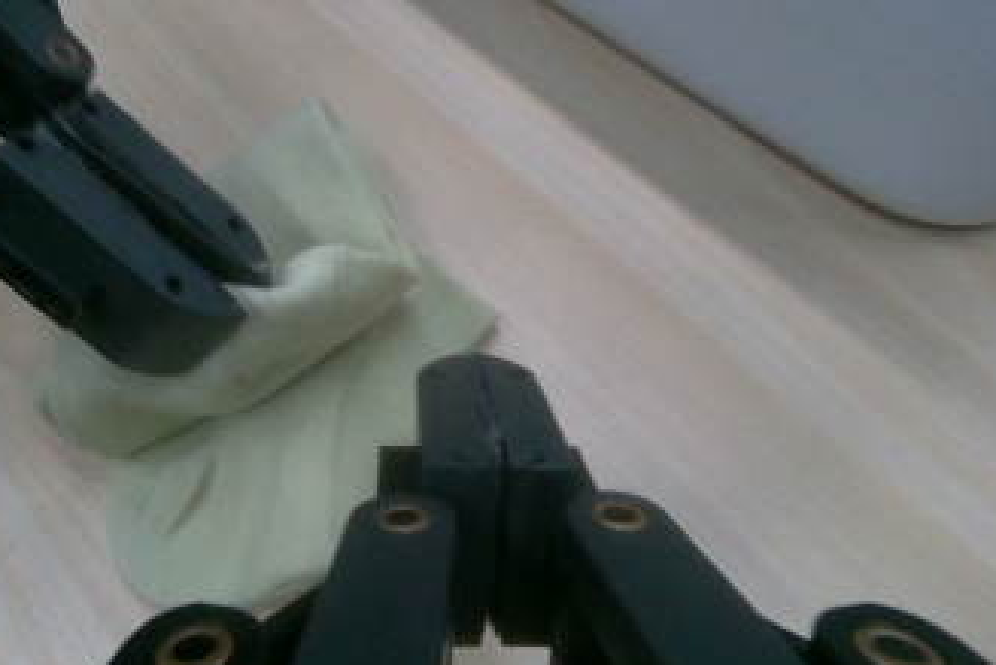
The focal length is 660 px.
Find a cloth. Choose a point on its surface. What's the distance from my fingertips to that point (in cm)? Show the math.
Where the fingertips would meet: pixel (460, 402), depth: about 11.2 cm
Cloth: pixel (247, 438), depth: about 14.9 cm
Forward = object depth - fingertip depth = 14.9 - 11.2 = 3.7 cm
Right of the fingertips: about -4.5 cm
Down from the fingertips: about 1.0 cm
Distance = sqrt(forward^2 + right^2 + down^2) = sqrt(3.7^2 + (-4.5)^2 + 1.0^2) = 5.9 cm
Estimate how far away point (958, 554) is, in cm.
12.3
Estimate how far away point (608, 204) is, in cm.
17.3
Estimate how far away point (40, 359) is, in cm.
16.8
